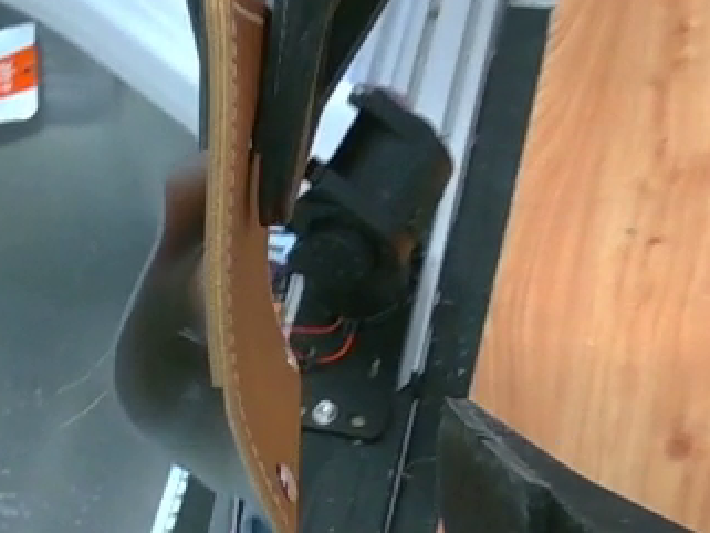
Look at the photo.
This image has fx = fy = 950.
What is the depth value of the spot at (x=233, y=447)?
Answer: Roughly 5.4 inches
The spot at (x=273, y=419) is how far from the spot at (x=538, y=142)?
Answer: Roughly 20.9 inches
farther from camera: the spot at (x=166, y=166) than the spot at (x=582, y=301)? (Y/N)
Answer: Y
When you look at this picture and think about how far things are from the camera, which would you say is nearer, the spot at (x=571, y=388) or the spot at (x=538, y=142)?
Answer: The spot at (x=571, y=388)
